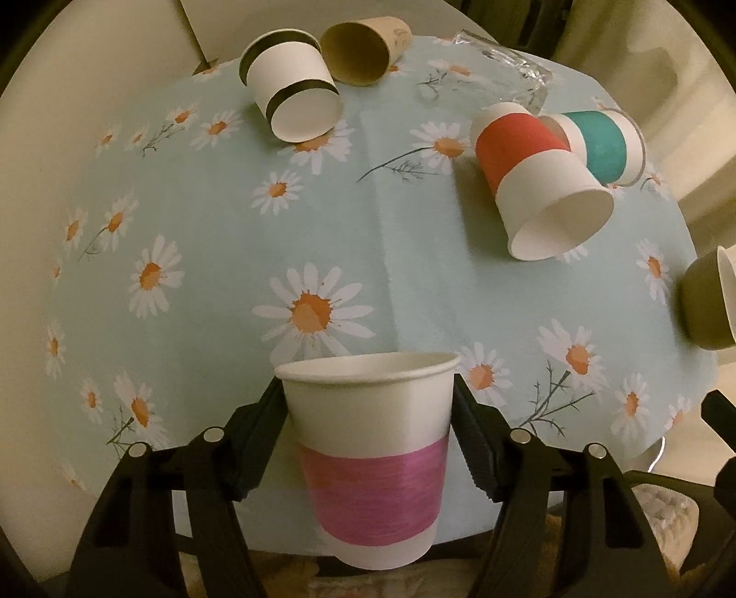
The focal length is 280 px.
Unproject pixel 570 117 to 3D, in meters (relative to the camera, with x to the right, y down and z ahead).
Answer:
(0.145, -0.138, 0.132)

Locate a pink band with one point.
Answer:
[370, 456]

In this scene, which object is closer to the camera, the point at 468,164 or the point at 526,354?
the point at 526,354

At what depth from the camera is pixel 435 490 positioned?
0.091 metres

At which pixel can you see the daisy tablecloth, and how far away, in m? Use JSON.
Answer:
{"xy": [230, 206], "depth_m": 0.175}

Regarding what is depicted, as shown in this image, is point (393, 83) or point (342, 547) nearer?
point (342, 547)

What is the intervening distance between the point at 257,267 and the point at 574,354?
21.0cm

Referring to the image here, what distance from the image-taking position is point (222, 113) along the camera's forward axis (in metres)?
0.201

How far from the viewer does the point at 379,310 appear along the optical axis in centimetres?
15.8

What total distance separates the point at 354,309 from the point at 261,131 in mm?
172

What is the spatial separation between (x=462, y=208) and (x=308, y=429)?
0.516 feet

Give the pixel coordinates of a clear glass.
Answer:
[506, 69]

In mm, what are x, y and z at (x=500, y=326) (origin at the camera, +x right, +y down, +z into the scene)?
(76, 11, 155)

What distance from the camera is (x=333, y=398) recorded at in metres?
0.079

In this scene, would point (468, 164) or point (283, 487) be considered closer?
point (283, 487)

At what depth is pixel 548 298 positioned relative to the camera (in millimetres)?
158

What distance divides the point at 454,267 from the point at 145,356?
0.216 meters

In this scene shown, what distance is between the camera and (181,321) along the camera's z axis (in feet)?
0.515

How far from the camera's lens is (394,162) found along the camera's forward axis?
0.591 ft

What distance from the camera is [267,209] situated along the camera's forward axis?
17.3 centimetres
